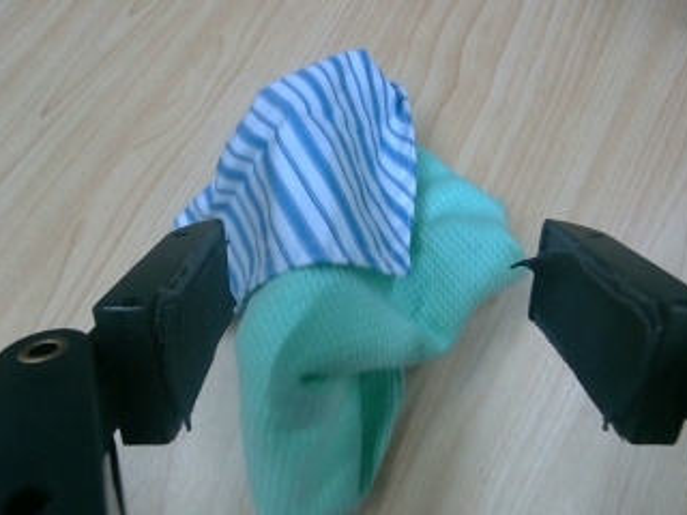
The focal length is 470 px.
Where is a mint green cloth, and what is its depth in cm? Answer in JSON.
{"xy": [320, 391], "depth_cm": 14.4}
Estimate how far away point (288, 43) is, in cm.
24.1
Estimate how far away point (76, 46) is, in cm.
25.8
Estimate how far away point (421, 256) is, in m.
0.176
